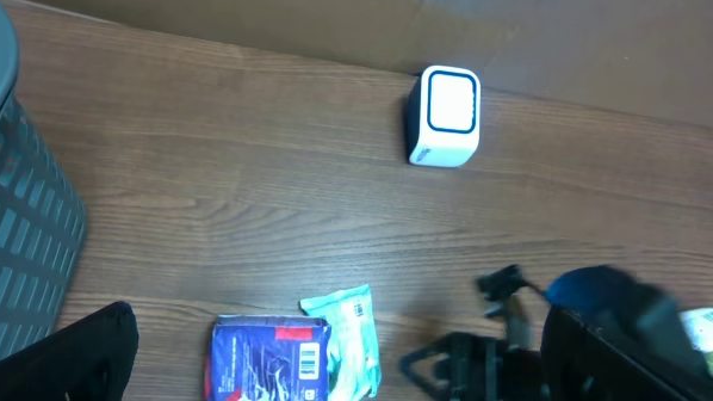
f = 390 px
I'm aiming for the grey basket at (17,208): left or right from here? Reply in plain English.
Aligning the TCP with the grey basket at (17,208) requires a shift to the left.

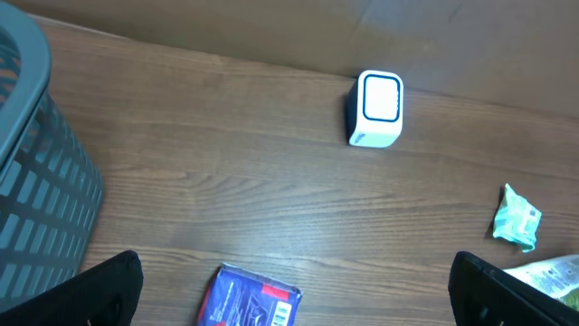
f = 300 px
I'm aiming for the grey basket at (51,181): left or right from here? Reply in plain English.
Aligning the TCP with the grey basket at (51,181) requires a shift to the left.

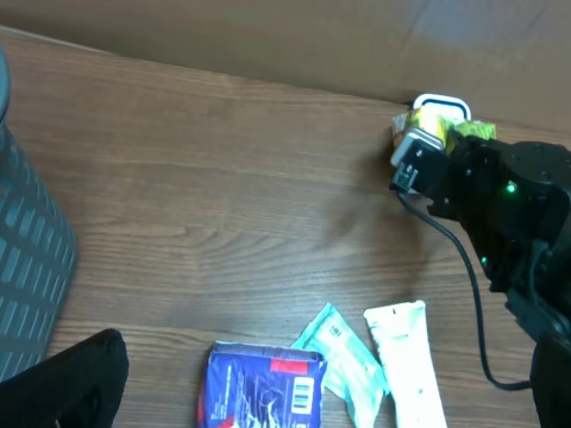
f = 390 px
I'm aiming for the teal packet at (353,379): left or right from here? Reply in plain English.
Aligning the TCP with the teal packet at (353,379) requires a shift to the right.

